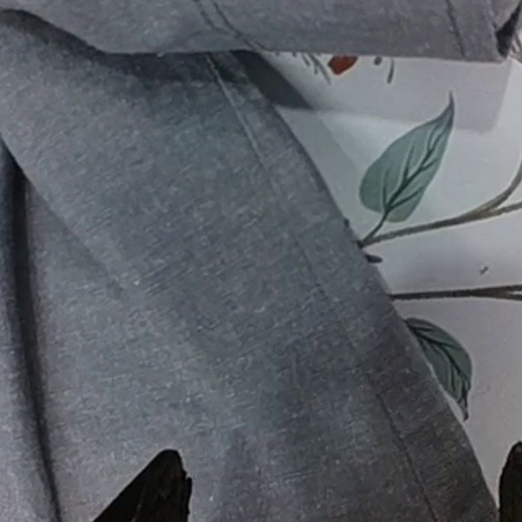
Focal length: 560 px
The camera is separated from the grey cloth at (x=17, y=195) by 14 cm.
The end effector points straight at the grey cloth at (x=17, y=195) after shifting 9 cm left and 3 cm up.
